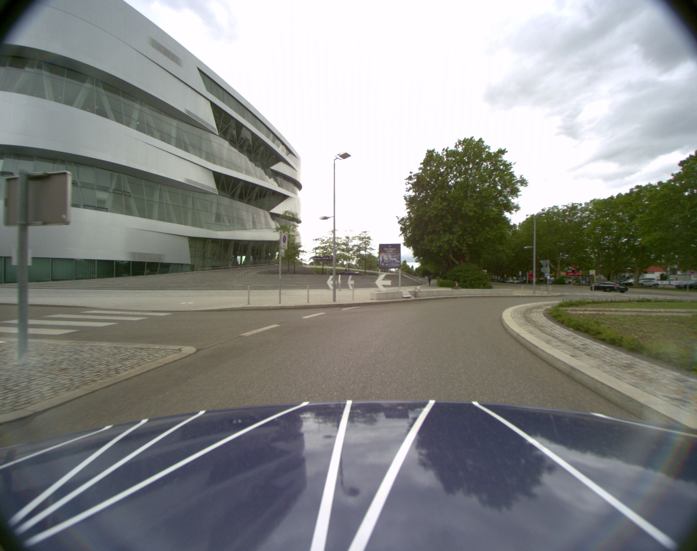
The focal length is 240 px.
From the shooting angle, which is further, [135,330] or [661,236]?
[661,236]

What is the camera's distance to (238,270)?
53.6 m

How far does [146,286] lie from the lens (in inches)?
1177

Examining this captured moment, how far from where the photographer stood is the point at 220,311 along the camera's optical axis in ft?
35.7

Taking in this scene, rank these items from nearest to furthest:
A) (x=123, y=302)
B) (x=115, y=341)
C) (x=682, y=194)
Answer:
1. (x=115, y=341)
2. (x=123, y=302)
3. (x=682, y=194)

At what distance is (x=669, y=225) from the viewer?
35.5 m

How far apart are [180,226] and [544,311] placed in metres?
57.8

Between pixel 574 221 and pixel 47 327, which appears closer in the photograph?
pixel 47 327

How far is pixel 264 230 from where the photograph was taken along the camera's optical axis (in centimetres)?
7142

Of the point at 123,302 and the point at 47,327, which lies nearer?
the point at 47,327

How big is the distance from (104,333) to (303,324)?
5850 millimetres

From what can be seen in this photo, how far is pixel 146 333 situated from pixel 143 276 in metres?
46.7

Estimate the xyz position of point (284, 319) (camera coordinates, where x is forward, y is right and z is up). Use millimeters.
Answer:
(9547, -2532, -1619)

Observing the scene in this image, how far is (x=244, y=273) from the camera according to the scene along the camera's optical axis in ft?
153

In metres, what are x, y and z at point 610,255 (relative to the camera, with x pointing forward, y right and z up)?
(54.11, 57.60, 5.10)

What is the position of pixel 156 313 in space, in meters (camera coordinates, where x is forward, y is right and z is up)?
(10.82, -8.53, -1.54)

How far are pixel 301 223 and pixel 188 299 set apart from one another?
34.3 m

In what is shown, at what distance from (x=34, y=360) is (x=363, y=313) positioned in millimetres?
9964

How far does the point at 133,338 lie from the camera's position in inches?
266

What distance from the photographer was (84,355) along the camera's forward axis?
5.23 metres

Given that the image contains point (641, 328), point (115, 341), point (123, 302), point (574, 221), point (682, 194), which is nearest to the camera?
point (115, 341)

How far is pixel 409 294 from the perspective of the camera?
18612mm

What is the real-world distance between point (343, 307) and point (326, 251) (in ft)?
127
